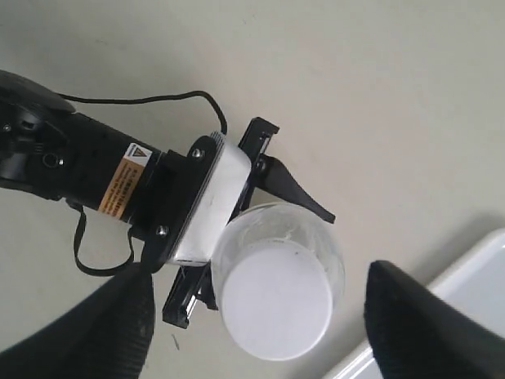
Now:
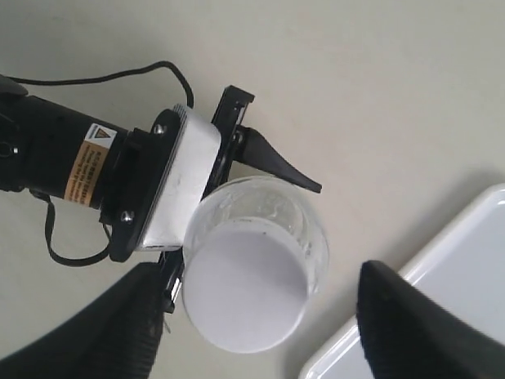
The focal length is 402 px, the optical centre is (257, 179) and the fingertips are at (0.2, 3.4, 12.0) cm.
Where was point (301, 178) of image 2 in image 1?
[316, 207]
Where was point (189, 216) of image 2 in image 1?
[218, 234]
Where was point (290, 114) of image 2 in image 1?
[309, 147]
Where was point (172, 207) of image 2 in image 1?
[202, 226]
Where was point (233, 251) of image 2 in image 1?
[267, 265]
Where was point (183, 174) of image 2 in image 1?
[215, 195]
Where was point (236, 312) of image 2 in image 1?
[268, 318]
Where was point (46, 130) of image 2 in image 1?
[90, 145]
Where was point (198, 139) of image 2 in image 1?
[231, 164]
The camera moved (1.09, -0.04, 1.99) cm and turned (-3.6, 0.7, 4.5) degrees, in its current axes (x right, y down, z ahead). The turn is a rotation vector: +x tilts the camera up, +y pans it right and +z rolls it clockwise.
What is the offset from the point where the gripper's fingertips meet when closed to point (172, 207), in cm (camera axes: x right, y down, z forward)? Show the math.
In image 1: (202, 226)
Lens distortion: small
Without the rotation = (202, 226) rotated by (3.6, -0.7, -4.5) degrees = (200, 205)
Shift in x = 200 - 172 = 28 px
Pixels from centre = 200 - 257 = -57 px
Depth = (focal length * move right - pixels from centre * move ahead) / shift = (402 * 1.09 - (-57) * 1.99) / 28 = (438.18 - (-113.43)) / 28 = 551.61 / 28 = 19.7 cm
Right of the camera = (x - centre x) * depth / focal length = (172 - 257) * 19.7 / 402 = -4.2 cm
Down from the camera = (y - centre y) * depth / focal length = (207 - 179) * 19.7 / 402 = 1.4 cm
Offset = (right, down, depth) - fingertips = (-4.2, 1.4, 19.7) - (0.2, 3.4, 12.0) = (-4.4, -2.0, 7.7) cm
Would the fingertips close on that exact spot? no
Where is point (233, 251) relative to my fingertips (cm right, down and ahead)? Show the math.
In image 1: (267, 265)
Lens distortion: small
Without the rotation = (267, 265) rotated by (3.6, -0.7, -4.5) degrees = (268, 238)
Shift in x = 268 - 233 = 35 px
Pixels from centre = 268 - 257 = 11 px
Depth = (focal length * move right - pixels from centre * move ahead) / shift = (402 * 1.09 - 11 * 1.99) / 35 = (438.18 - 21.89) / 35 = 416.29 / 35 = 11.9 cm
Right of the camera = (x - centre x) * depth / focal length = (233 - 257) * 11.9 / 402 = -0.7 cm
Down from the camera = (y - centre y) * depth / focal length = (251 - 179) * 11.9 / 402 = 2.1 cm
Offset = (right, down, depth) - fingertips = (-0.7, 2.1, 11.9) - (0.2, 3.4, 12.0) = (-0.9, -1.3, -0.1) cm
Would the fingertips close on that exact spot? maybe
